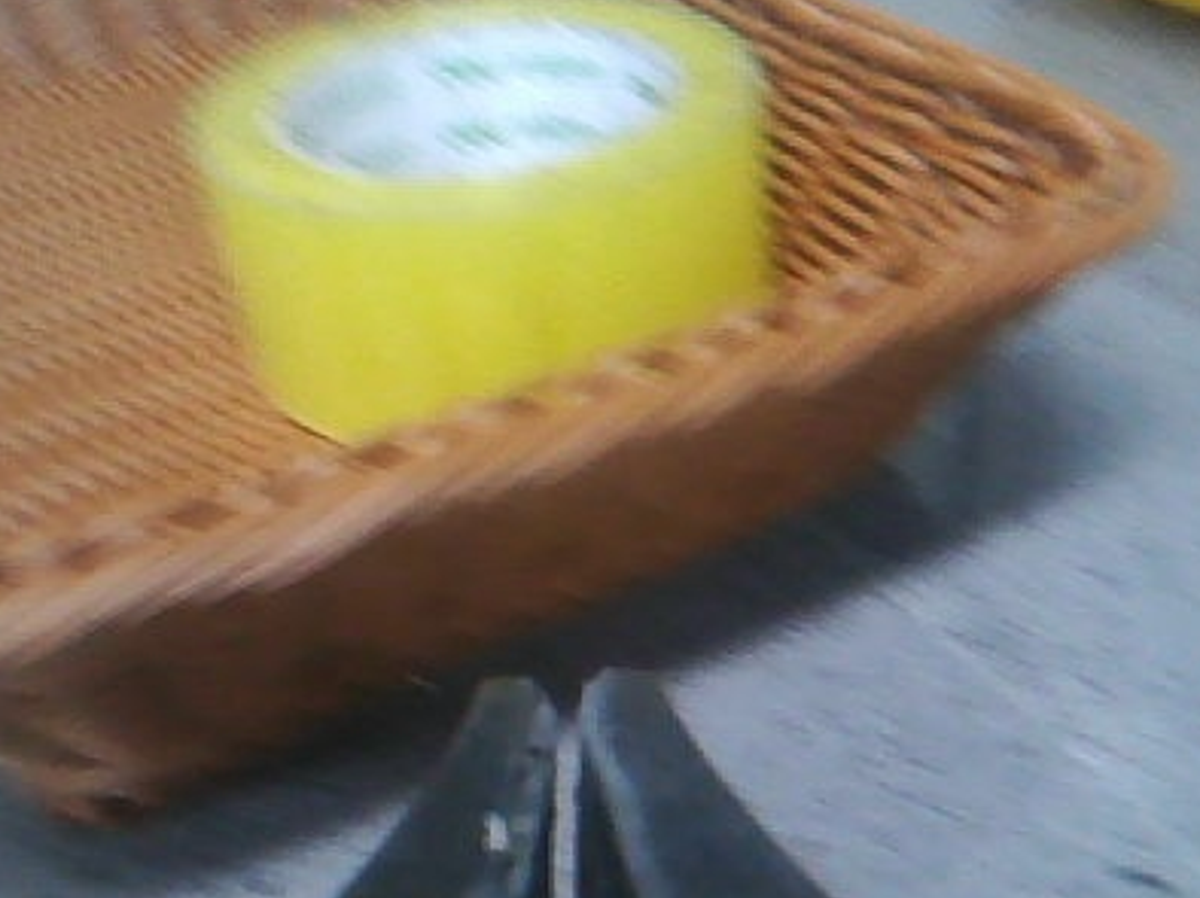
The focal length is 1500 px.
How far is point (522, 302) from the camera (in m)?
0.255
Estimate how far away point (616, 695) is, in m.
0.107
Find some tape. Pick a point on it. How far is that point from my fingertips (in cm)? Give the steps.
Where the fingertips would meet: pixel (554, 855), depth ≈ 11.6 cm
Tape: pixel (473, 193), depth ≈ 25.1 cm
Forward = object depth − fingertip depth = 25.1 − 11.6 = 13.5 cm
Right of the fingertips ≈ -1.4 cm
Down from the fingertips ≈ -7.3 cm
Straight-line distance = √(forward² + right² + down²) = √(13.5² + (-1.4)² + (-7.3)²) = 15.4 cm
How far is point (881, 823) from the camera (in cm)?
22.3
